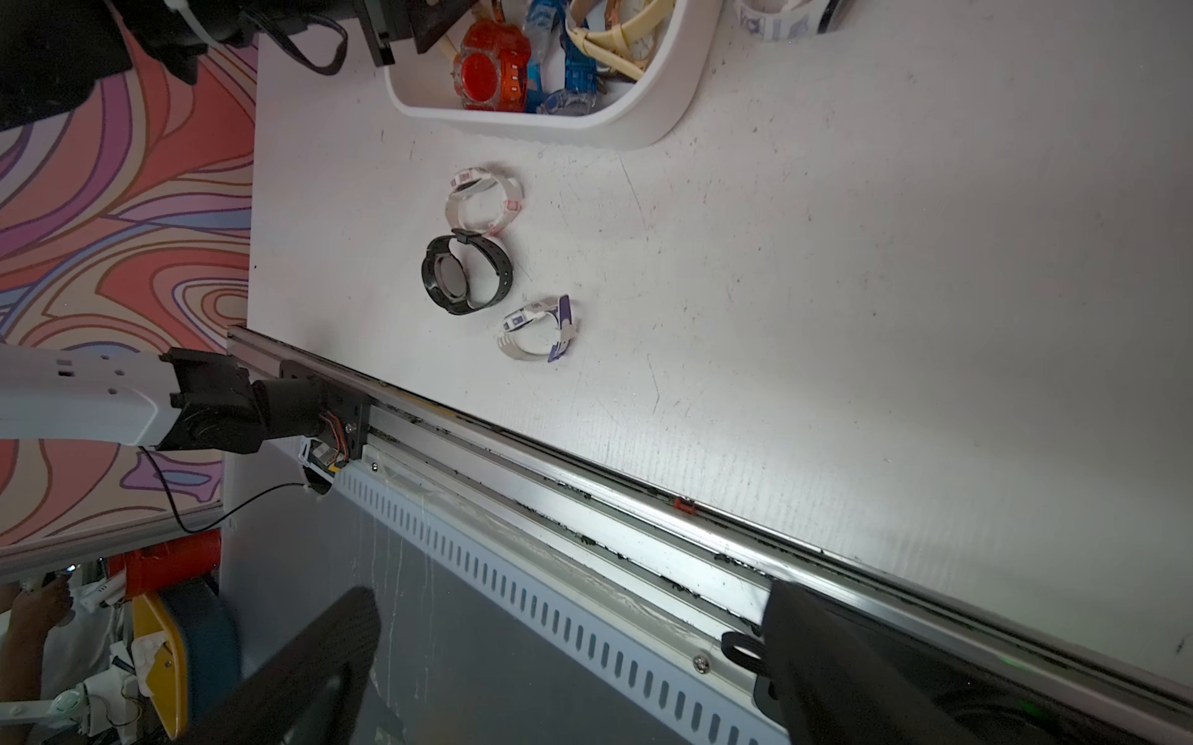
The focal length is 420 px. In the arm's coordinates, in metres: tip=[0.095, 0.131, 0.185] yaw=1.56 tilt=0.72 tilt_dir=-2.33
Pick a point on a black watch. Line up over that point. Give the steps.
Black watch: pixel (445, 280)
Spot straight below the gripper: (747, 466)
Offset right in the picture ≈ -0.228 m
Offset up in the picture ≈ 0.120 m
Picture right, in the arm's axes = (cos(yaw), sin(yaw)) = (cos(1.56), sin(1.56)) = (0.011, 1.000)
Picture up, in the arm's axes = (-sin(yaw), cos(yaw)) = (-1.000, 0.011)
Move = offset right · picture right + offset up · picture up = -0.228 · (0.011, 1.000) + 0.120 · (-1.000, 0.011) = (-0.123, -0.227) m
Target = tip + move = (0.095, 0.131) + (-0.123, -0.227) = (-0.028, -0.096) m
Length of the move = √((-0.123)² + (-0.227)²) = 0.258 m
Already lined up (within 0.02 m)? 0.258 ≥ 0.02, so no
